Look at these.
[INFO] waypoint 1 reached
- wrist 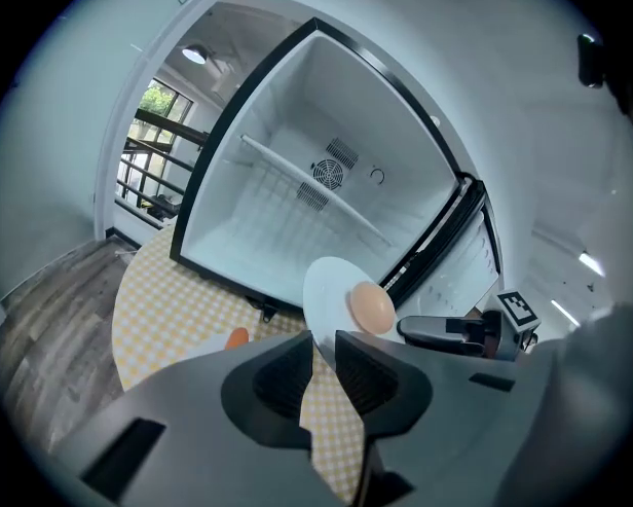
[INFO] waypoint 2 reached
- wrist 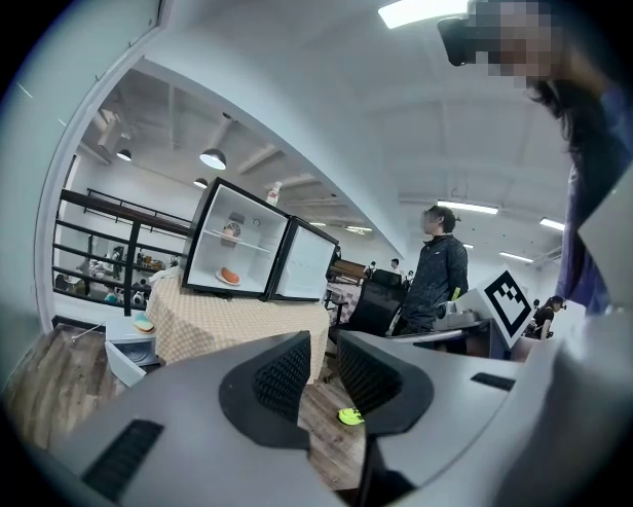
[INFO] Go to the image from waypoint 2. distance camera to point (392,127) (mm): 2121
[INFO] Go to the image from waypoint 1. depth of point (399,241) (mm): 323
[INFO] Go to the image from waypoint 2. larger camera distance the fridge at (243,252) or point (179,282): fridge at (243,252)
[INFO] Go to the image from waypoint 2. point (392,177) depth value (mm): 3376
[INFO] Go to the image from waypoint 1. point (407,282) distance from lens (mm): 286
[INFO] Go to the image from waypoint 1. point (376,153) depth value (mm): 373
